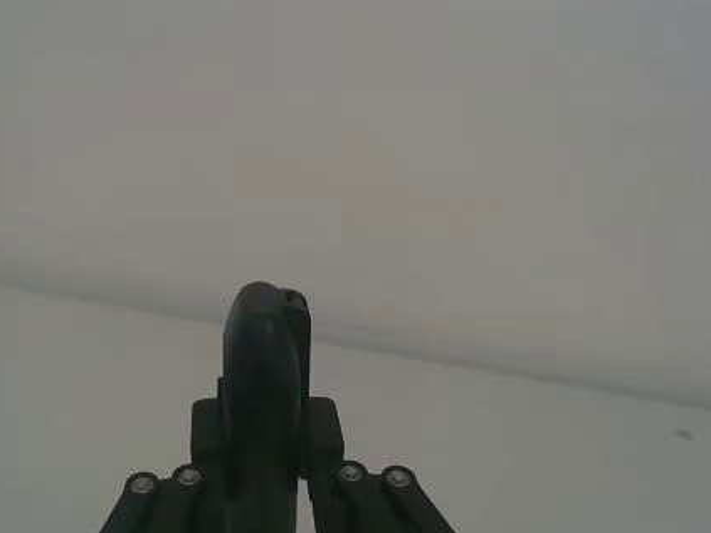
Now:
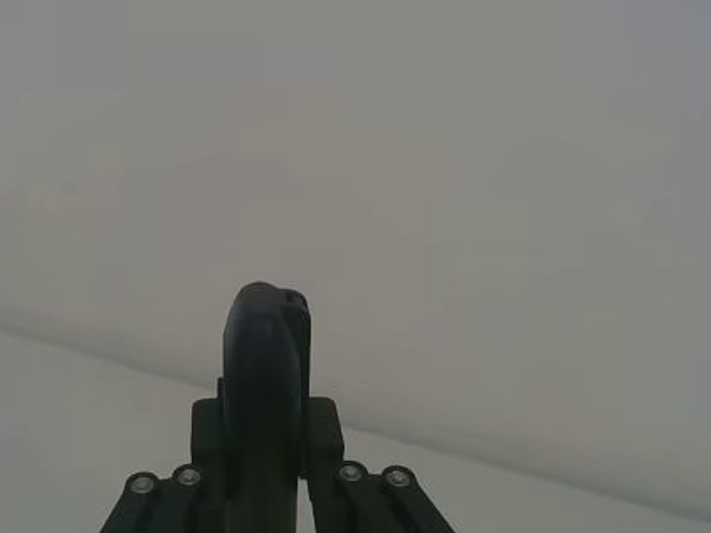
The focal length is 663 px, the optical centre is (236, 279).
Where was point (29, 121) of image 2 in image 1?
out of view
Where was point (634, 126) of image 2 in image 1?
[472, 30]
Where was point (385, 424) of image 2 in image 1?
hidden
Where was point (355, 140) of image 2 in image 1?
[225, 50]
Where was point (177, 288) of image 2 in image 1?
[63, 207]
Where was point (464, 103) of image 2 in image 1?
[324, 11]
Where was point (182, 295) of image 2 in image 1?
[68, 213]
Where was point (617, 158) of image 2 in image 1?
[459, 60]
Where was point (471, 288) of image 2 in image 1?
[338, 189]
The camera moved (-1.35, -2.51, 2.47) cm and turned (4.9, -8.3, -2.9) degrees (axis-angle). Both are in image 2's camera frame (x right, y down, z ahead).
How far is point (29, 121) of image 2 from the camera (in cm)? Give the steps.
Match in image 1: out of view, so can't triangulate
Estimated depth: about 59.0 cm
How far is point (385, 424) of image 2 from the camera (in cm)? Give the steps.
Match in image 1: hidden, so can't triangulate
Estimated depth: about 50.7 cm
